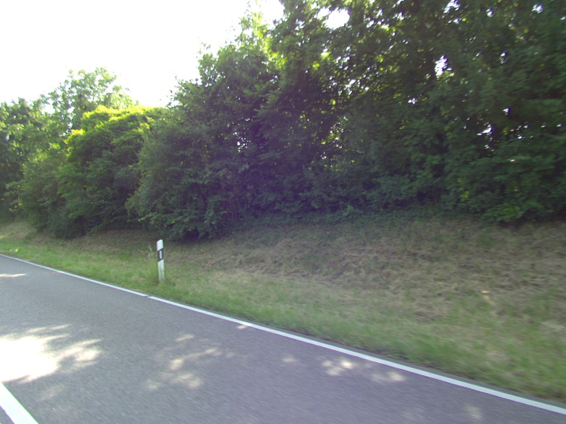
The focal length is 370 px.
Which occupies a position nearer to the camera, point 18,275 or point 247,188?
point 18,275

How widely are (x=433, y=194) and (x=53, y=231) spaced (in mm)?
21671

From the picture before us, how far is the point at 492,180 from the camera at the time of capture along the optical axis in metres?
8.62

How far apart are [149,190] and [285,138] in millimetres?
6389

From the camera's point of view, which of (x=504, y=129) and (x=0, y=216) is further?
(x=0, y=216)

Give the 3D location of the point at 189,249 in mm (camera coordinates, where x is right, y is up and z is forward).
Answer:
(-3487, -1333, 13618)

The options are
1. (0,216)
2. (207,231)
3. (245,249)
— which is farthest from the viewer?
(0,216)

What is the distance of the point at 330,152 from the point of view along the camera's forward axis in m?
12.4

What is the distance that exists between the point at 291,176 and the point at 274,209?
148cm

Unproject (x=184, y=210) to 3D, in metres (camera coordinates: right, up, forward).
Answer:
(-3.88, 0.05, 14.49)

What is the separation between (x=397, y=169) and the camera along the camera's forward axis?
1073cm

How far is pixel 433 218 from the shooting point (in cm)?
973

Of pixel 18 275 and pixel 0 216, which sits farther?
pixel 0 216

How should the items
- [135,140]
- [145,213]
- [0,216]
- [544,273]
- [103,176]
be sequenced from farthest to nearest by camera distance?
[0,216] → [103,176] → [135,140] → [145,213] → [544,273]

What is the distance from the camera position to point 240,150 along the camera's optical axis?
1321cm

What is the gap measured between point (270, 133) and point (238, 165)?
1.79m

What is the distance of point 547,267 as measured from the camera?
23.1ft

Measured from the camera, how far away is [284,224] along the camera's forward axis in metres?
12.8

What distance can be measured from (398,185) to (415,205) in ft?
2.34

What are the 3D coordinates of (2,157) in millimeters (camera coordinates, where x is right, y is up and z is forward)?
(-26391, 4990, 33376)

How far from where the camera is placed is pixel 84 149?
1716 centimetres

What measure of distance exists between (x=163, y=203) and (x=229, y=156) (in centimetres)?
326

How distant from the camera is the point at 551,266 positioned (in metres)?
7.05
